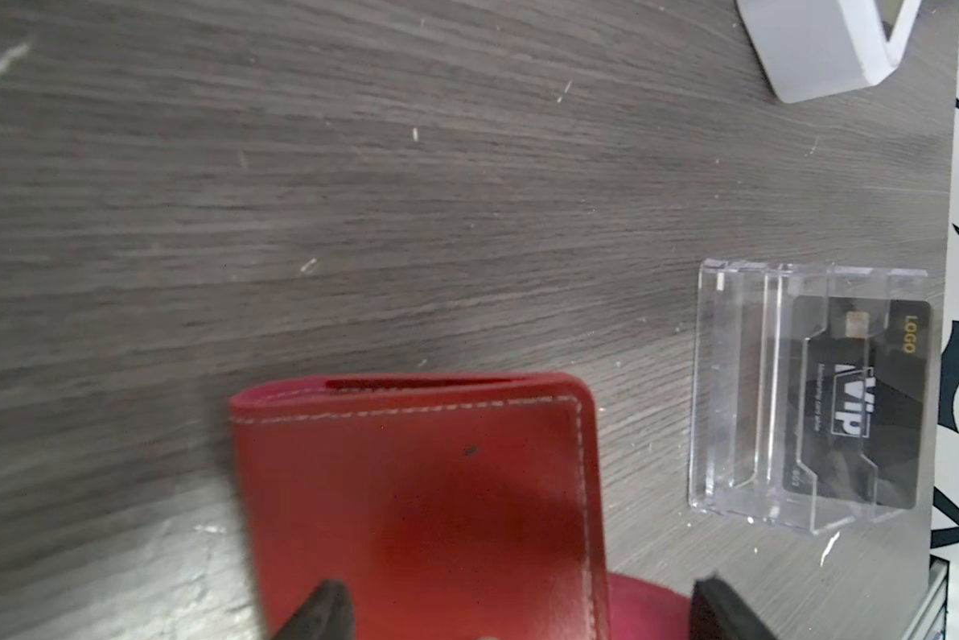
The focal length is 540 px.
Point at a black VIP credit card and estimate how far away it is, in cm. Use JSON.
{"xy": [859, 386], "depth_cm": 23.1}
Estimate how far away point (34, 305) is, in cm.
9.2
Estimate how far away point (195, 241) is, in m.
0.107
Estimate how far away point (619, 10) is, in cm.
18.7
